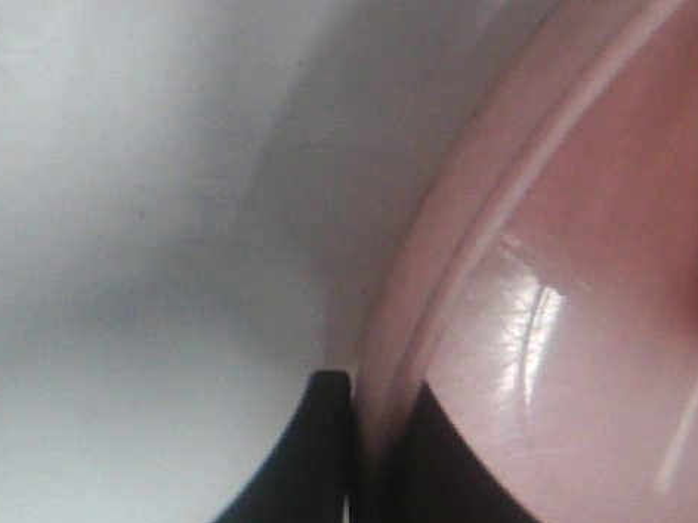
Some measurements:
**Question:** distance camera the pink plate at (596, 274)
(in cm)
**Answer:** Approx. 13.6 cm.

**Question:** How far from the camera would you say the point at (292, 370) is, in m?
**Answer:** Approx. 0.135 m.

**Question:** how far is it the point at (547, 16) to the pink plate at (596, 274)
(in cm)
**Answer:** Approx. 4.7 cm.

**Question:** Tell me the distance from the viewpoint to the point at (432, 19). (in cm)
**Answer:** Approx. 11.3 cm.

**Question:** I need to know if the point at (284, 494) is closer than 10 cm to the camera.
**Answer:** Yes.

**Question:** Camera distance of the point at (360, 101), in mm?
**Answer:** Approx. 116 mm.

